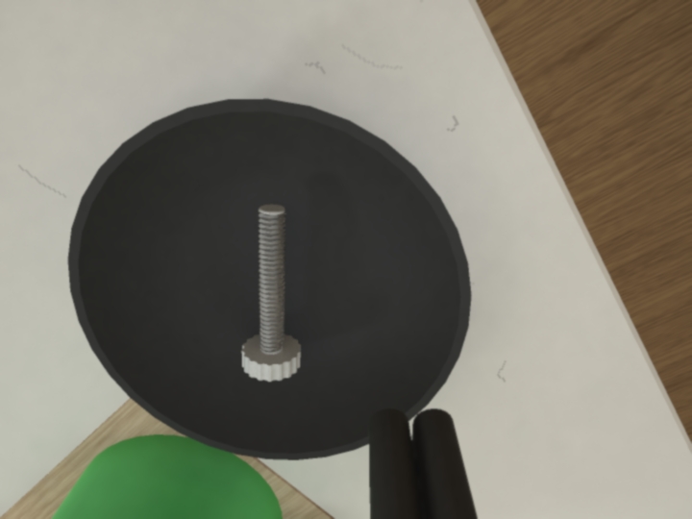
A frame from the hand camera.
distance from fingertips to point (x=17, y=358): 16.0 centimetres
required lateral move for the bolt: left
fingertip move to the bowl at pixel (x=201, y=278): 6.3 centimetres to the left, 0.6 centimetres up and 6.6 centimetres forward
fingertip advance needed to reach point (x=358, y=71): 6.9 centimetres
